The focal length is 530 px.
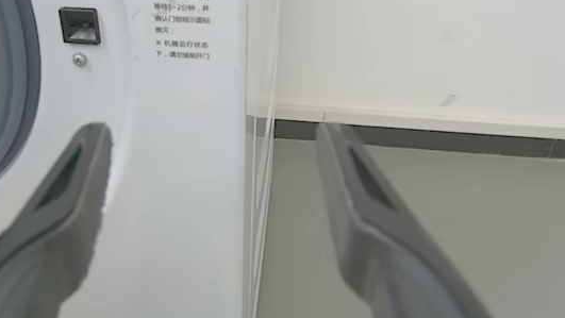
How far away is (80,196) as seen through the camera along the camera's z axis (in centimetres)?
8.6

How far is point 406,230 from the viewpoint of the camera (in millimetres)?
86

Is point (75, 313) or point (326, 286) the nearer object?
point (75, 313)

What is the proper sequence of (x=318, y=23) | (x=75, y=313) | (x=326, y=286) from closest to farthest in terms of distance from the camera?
(x=75, y=313)
(x=326, y=286)
(x=318, y=23)

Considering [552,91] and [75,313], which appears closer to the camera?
[75,313]

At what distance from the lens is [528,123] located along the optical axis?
38.55 inches

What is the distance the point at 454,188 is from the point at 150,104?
751 mm

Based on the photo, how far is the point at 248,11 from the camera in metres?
0.263

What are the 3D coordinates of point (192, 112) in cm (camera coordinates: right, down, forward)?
(-5.2, -2.7, 29.6)

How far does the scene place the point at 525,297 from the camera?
769 mm

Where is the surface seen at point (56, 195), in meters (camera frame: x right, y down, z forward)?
(-0.039, 0.006, 0.087)

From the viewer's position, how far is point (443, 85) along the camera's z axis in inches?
37.53

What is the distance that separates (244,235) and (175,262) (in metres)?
0.057

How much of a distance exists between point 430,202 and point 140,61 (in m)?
0.718

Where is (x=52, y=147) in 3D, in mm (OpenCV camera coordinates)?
(-160, -8, 347)

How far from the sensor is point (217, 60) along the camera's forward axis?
275 mm

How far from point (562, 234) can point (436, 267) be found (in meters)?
0.889

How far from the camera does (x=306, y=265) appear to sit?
79.2 cm

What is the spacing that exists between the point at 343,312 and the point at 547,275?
30.0 cm

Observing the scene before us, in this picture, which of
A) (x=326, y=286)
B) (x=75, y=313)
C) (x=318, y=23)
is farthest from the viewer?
(x=318, y=23)

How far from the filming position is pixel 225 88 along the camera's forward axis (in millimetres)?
286

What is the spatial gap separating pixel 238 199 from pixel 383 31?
2.108ft
